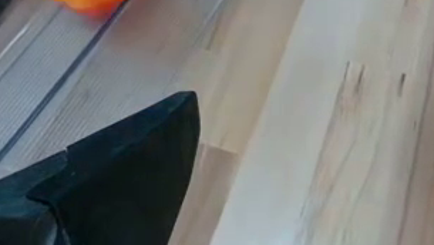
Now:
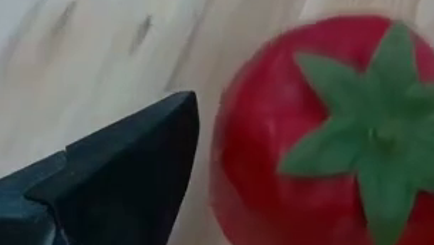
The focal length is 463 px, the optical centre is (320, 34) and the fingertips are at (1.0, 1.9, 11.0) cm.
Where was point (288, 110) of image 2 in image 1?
out of view
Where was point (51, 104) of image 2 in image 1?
[366, 128]
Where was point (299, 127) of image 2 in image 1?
out of view
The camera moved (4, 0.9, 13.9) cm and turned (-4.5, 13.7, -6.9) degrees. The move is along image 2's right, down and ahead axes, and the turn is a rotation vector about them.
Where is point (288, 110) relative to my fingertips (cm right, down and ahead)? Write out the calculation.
In image 1: out of view, so can't triangulate
Estimated depth: about 9.6 cm
Right of the camera = (x - centre x) * depth / focal length = (288 - 320) * 9.6 / 463 = -0.7 cm
Down from the camera = (y - centre y) * depth / focal length = (110 - 34) * 9.6 / 463 = 1.6 cm
Offset = (right, down, depth) - fingertips = (-0.7, 1.6, 9.6) - (1.0, 1.9, 11.0) = (-1.7, -0.3, -1.4) cm
If I closed now, would that point be between the fingertips? yes
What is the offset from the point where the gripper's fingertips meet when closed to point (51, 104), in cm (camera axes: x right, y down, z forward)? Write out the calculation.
In image 1: (366, 128)
Lens distortion: small
Corrected for the turn = (366, 128) rotated by (4.5, -13.7, 6.9) degrees = (246, 89)
Parallax in x = 246 - 51 = 195 px
Pixels from centre = 246 - 320 = -74 px
Depth = (focal length * move right - pixels from centre * move ahead) / parallax = (463 * 4 - (-74) * 13.9) / 195 = (1852 - (-1028.6)) / 195 = 2880.6 / 195 = 14.8 cm
Right of the camera = (x - centre x) * depth / focal length = (51 - 320) * 14.8 / 463 = -8.6 cm
Down from the camera = (y - centre y) * depth / focal length = (104 - 34) * 14.8 / 463 = 2.2 cm
Offset = (right, down, depth) - fingertips = (-8.6, 2.2, 14.8) - (1.0, 1.9, 11.0) = (-9.6, 0.3, 3.8) cm
If I closed now, would that point be between the fingertips? no
